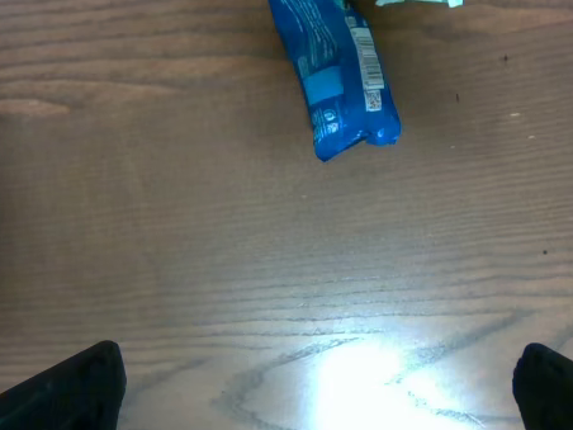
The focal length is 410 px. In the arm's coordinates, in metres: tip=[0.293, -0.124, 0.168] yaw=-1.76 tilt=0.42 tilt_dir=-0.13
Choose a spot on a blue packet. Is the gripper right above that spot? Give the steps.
Blue packet: at (326, 34)
Where the gripper would land: (322, 263)
Offset right in the picture: about 0.002 m
Offset up in the picture: about 0.136 m
Picture right, in the arm's axes = (cos(yaw), sin(yaw)) = (cos(-1.76), sin(-1.76)) = (-0.188, -0.982)
Picture up, in the arm's axes = (-sin(yaw), cos(yaw)) = (0.982, -0.188)
Move = offset right * picture right + offset up * picture up = 0.002 * (-0.188, -0.982) + 0.136 * (0.982, -0.188) = (0.133, -0.028) m
Target = tip + move = (0.293, -0.124) + (0.133, -0.028) = (0.426, -0.152) m
Distance to move = sqrt(0.133^2 + (-0.028)^2) = 0.136 m
Lined up (within 0.02 m)? 0.136 >= 0.02, so no
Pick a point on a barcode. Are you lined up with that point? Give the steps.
Barcode: at (361, 37)
Where the gripper would land: (322, 263)
Offset right in the picture: about 0.022 m
Offset up in the picture: about 0.134 m
Picture right, in the arm's axes = (cos(yaw), sin(yaw)) = (cos(-1.76), sin(-1.76)) = (-0.188, -0.982)
Picture up, in the arm's axes = (-sin(yaw), cos(yaw)) = (0.982, -0.188)
Move = offset right * picture right + offset up * picture up = 0.022 * (-0.188, -0.982) + 0.134 * (0.982, -0.188) = (0.127, -0.047) m
Target = tip + move = (0.293, -0.124) + (0.127, -0.047) = (0.420, -0.171) m
Distance to move = sqrt(0.127^2 + (-0.047)^2) = 0.135 m
Lined up (within 0.02 m)? 0.135 >= 0.02, so no
